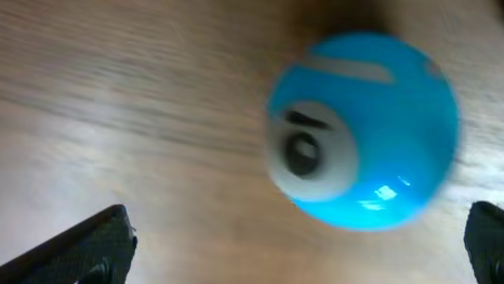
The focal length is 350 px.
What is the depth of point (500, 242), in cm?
8.0
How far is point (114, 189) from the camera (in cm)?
17.2
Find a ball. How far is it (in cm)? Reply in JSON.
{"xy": [362, 126], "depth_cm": 8.6}
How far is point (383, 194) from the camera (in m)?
0.088
